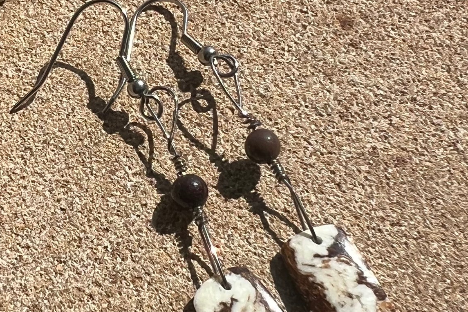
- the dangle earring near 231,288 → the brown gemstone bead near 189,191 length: 0.6in
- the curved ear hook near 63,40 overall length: 0.9in
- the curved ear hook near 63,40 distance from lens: 5.3in
